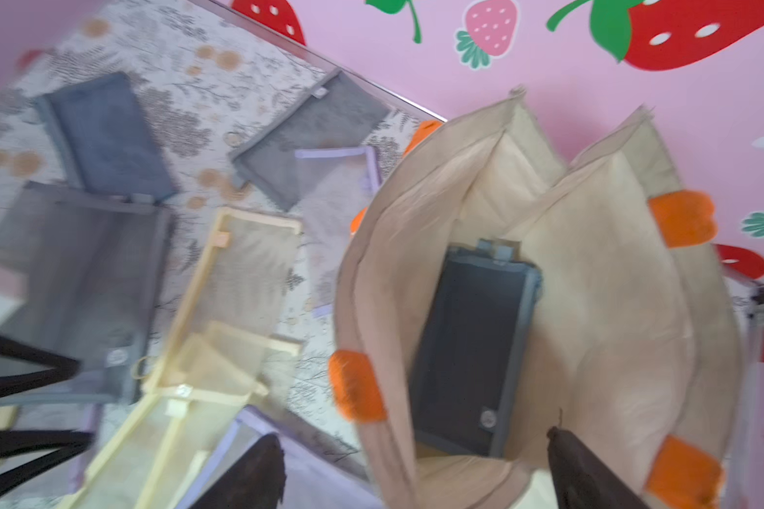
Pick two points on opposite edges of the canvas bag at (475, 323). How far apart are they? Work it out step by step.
Real size ≈ 25.4 cm
Endpoints: (336, 336), (728, 300)
Size in the image = √((728 - 336)² + (336 - 300)²) = 394 px
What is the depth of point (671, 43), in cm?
33.2
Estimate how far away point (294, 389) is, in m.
0.395
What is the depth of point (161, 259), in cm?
42.3
